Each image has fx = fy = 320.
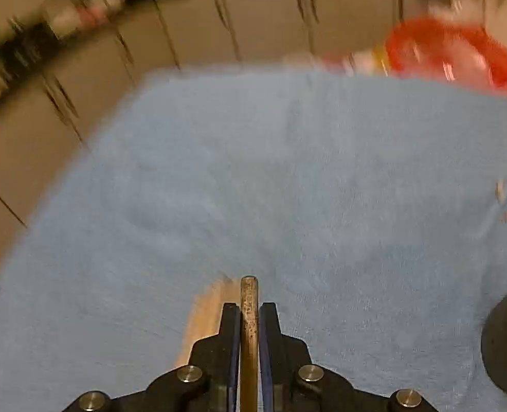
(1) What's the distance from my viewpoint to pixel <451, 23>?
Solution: approx. 59.7 centimetres
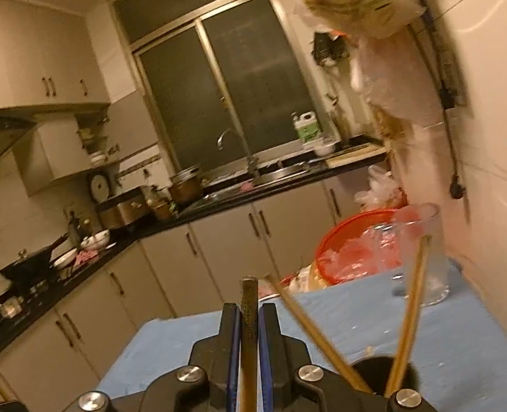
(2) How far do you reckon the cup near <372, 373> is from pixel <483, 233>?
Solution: approx. 48.7 centimetres
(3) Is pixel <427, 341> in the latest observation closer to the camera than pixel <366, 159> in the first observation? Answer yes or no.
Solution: no
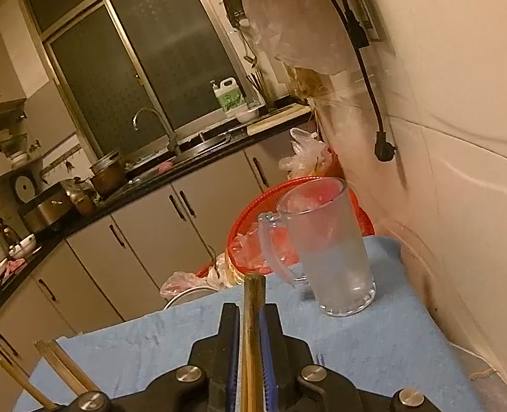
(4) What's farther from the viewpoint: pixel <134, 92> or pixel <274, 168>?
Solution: pixel <134, 92>
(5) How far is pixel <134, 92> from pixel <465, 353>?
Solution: approx. 208.2 centimetres
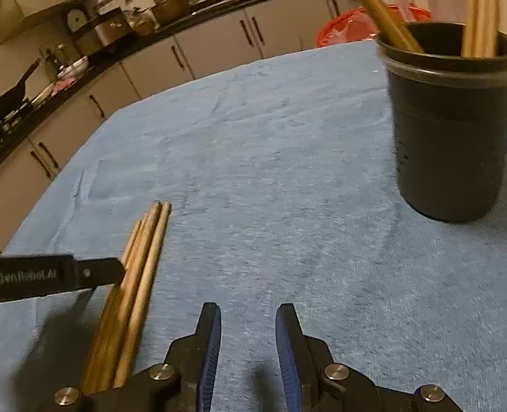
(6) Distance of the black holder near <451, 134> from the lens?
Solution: approx. 12.6 centimetres
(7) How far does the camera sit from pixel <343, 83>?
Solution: approx. 33.9 centimetres
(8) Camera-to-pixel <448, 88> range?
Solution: approx. 11.0 centimetres
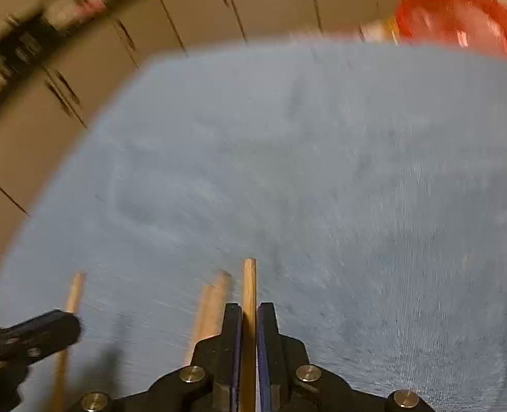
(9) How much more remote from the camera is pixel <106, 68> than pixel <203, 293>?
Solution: approx. 87.6 centimetres
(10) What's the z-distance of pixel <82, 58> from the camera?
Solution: approx. 95.4 centimetres
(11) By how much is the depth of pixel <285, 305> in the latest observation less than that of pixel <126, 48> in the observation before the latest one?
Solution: 124.1 centimetres
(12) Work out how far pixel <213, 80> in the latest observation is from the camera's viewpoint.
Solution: approx. 37.9 centimetres
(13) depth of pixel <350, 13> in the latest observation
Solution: approx. 110.7 centimetres
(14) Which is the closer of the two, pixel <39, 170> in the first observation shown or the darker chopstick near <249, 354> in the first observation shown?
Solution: the darker chopstick near <249, 354> in the first observation shown
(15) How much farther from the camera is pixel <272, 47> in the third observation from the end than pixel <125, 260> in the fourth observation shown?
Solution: 28.3 centimetres
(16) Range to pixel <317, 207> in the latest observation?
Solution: approx. 22.0 centimetres
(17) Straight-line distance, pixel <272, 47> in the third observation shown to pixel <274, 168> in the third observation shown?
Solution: approx. 89.2 centimetres
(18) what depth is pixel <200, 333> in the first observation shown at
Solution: approx. 20.5 centimetres
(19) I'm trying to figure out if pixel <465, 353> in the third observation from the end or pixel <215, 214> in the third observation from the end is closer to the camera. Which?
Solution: pixel <465, 353> in the third observation from the end
